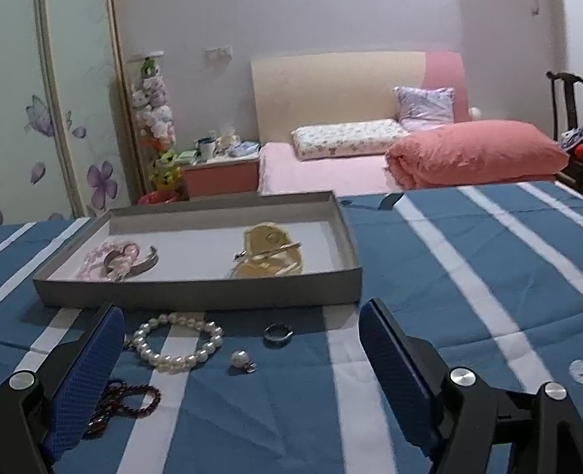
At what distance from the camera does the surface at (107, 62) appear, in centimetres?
182.7 centimetres.
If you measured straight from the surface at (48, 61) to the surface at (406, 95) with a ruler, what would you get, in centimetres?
202.3 centimetres.
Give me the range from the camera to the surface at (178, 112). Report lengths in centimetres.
218.0 centimetres.
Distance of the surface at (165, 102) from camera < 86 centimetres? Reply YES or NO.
NO.
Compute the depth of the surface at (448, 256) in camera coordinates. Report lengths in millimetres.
357 millimetres.
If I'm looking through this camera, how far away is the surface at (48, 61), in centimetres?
121.3 centimetres.
